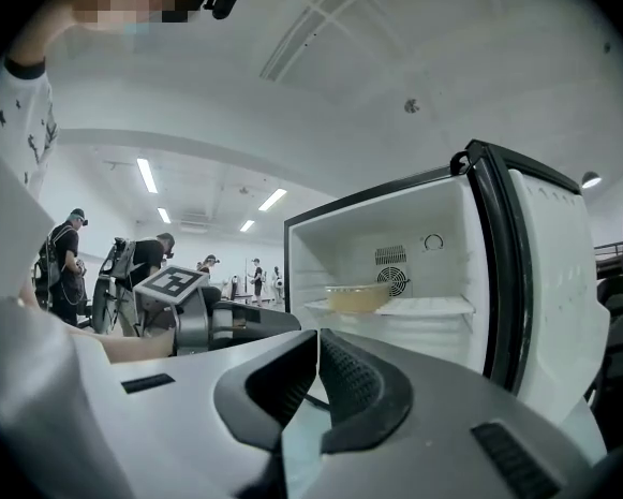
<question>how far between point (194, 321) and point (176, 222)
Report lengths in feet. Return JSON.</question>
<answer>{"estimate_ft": 19.5}</answer>
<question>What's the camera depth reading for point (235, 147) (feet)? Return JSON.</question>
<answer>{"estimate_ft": 4.0}</answer>
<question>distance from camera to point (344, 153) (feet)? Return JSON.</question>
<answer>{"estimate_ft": 6.6}</answer>
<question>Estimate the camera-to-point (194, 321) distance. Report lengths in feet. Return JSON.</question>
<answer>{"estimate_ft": 0.4}</answer>
